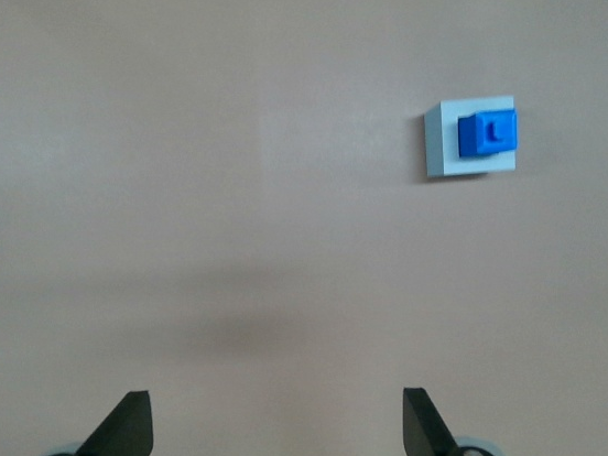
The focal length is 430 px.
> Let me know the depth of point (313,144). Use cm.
61.2
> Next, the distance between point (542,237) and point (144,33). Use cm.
64.3
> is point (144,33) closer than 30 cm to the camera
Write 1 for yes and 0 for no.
0
